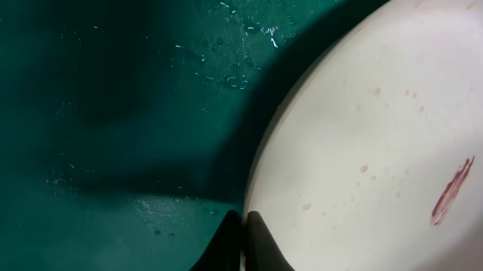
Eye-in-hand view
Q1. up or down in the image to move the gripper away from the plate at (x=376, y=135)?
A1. Down.

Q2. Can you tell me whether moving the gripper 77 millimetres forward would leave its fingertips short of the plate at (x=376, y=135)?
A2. No.

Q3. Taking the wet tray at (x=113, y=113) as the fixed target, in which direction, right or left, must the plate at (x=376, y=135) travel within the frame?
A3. Left.

